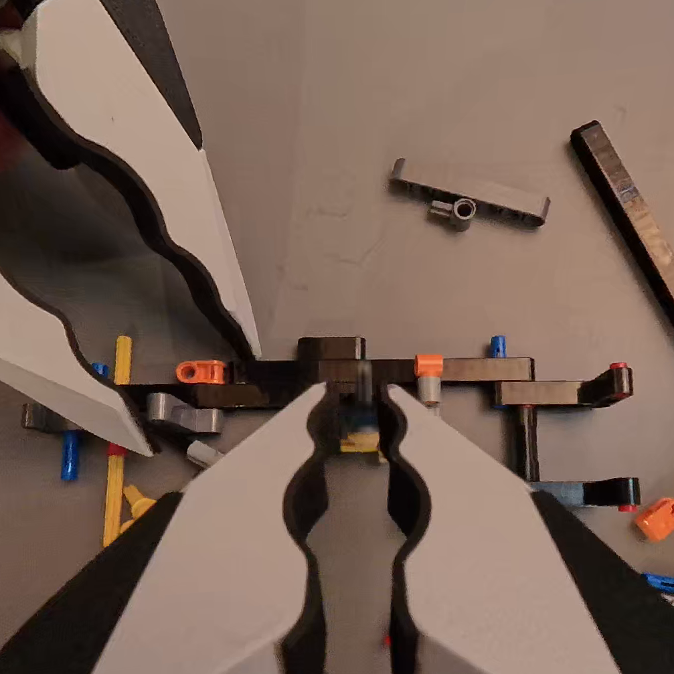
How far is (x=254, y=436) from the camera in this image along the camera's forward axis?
10.7 cm

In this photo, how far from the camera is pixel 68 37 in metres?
0.14

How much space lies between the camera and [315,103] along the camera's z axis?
0.22 m

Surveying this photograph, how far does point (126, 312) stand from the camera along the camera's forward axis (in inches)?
7.90

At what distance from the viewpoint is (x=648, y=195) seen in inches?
7.80

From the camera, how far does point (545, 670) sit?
0.189ft

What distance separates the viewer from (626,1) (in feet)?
0.72

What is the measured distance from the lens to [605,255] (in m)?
0.19

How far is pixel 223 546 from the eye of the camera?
78mm
